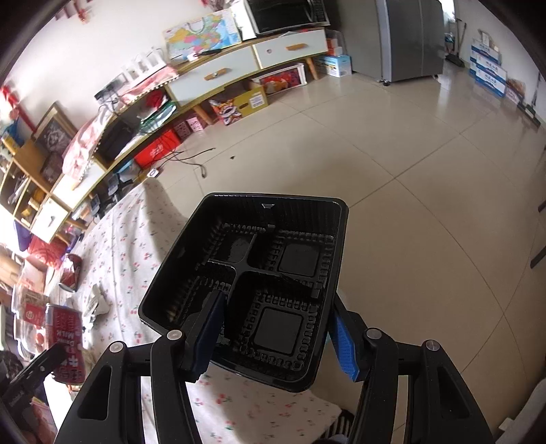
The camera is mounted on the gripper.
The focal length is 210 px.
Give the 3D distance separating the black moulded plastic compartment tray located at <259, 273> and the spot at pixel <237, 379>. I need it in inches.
7.5 inches

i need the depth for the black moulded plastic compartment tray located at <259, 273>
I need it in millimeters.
124 millimeters

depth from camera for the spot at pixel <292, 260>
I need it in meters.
0.144 meters

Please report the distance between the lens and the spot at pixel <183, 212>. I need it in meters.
0.773 meters

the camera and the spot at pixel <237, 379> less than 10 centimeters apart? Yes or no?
no

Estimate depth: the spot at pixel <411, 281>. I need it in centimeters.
46.0 centimeters

